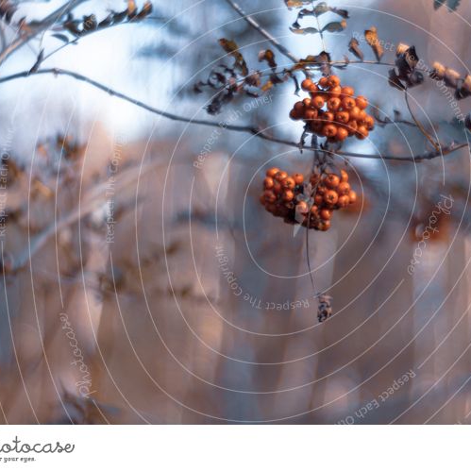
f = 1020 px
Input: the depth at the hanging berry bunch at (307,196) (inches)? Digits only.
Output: 31.9
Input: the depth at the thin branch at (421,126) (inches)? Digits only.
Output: 32.9
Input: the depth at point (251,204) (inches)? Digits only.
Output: 32.4
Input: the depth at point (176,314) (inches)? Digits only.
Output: 32.6
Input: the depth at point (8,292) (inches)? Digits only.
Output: 32.3
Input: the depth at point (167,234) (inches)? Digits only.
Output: 32.5
